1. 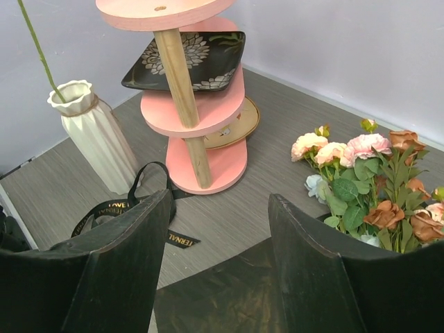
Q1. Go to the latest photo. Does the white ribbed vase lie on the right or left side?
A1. left

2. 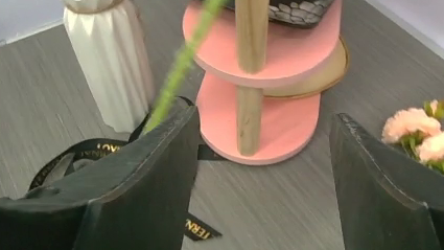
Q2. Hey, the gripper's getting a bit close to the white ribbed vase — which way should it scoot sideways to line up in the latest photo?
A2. left

